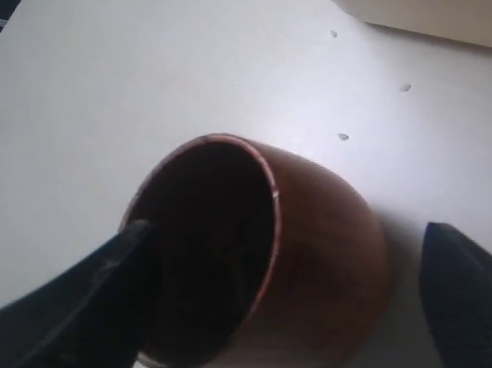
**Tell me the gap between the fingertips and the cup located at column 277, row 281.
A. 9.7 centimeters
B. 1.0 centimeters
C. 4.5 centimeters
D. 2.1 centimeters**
B. 1.0 centimeters

